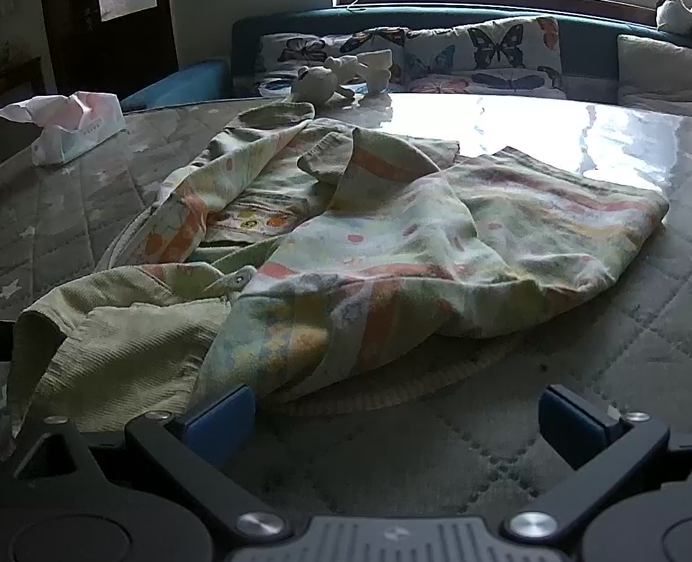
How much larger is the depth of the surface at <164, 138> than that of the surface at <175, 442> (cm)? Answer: ~44.6 centimetres
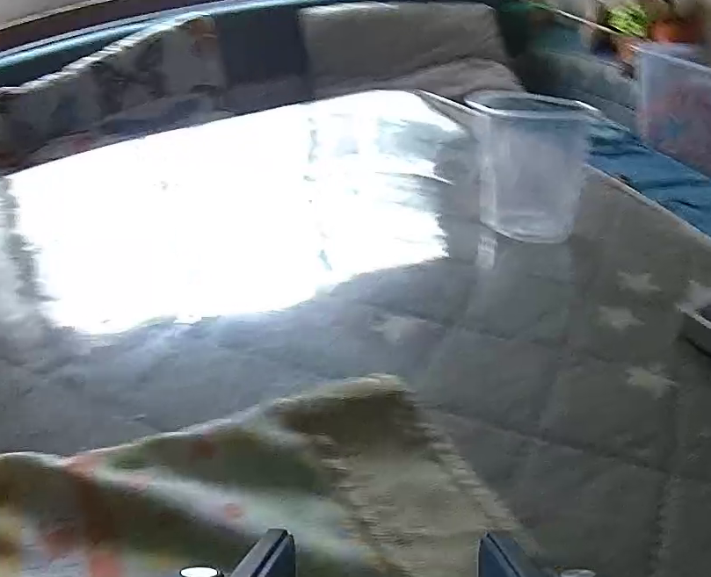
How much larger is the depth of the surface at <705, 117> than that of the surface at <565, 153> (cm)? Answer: ~90.6 centimetres
